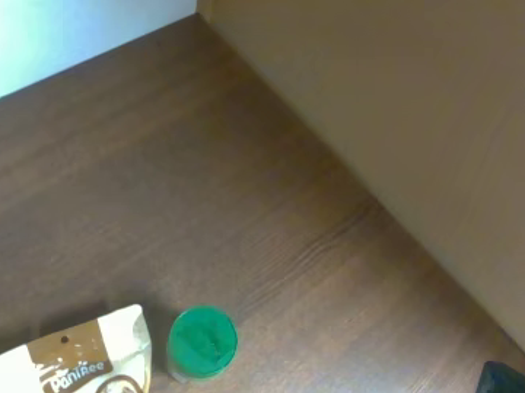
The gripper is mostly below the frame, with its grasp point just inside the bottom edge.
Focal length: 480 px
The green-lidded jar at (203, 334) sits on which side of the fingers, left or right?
Left
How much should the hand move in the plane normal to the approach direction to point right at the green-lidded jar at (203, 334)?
31 millimeters left, then 221 millimeters down
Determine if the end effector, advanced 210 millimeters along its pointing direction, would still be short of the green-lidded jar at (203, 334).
Yes
